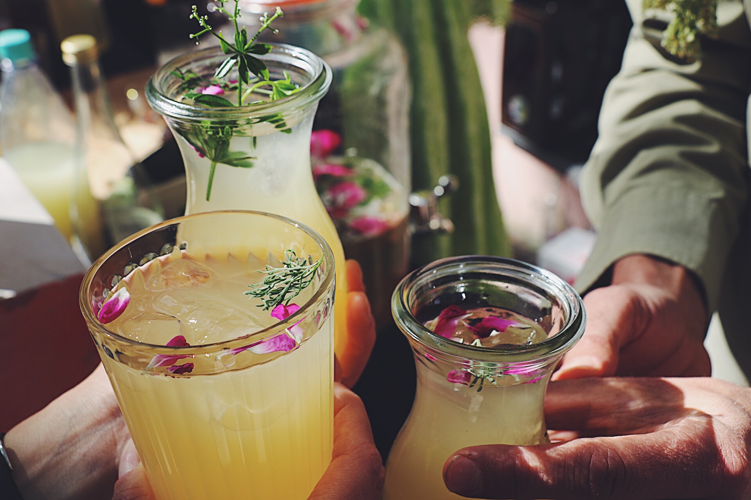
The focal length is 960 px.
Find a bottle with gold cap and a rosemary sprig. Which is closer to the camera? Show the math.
Bottle with gold cap: pixel (103, 160), depth ~ 76.1 cm
Rosemary sprig: pixel (284, 280), depth ~ 37.6 cm
Depths: 37.6 < 76.1
Closer: rosemary sprig
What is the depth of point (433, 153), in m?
0.976
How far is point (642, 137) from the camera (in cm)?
63.4
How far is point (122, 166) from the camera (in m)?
0.761
